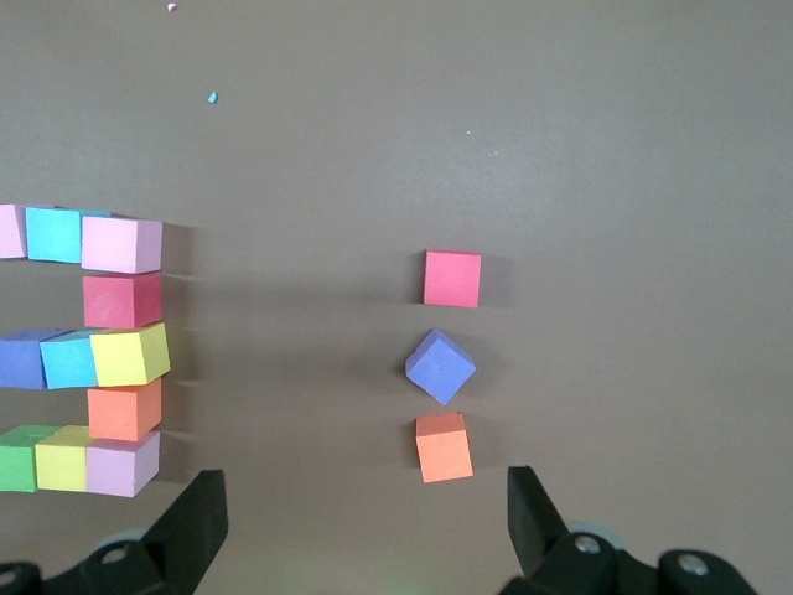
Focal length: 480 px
Working up from the photo's lower edge, would the light blue block at (x=439, y=366) be met sooner than the pink cube at (x=122, y=465)?
no
Which edge should a side-to-side scan start from, left or right, if the pink cube at (x=122, y=465) is meant to come after the light blue block at (x=439, y=366)?
right
A gripper sweeps horizontally across the image from the left edge to the right edge. Which does it pass first, the light blue block at (x=439, y=366) or the red block at (x=119, y=300)?
the red block
Would it be wrong to say the red block at (x=119, y=300) is in the right half of the picture?
yes
From the camera's view, which of the two is not the rightmost: the pink cube at (x=122, y=465) or the pink block at (x=452, y=272)?
the pink cube
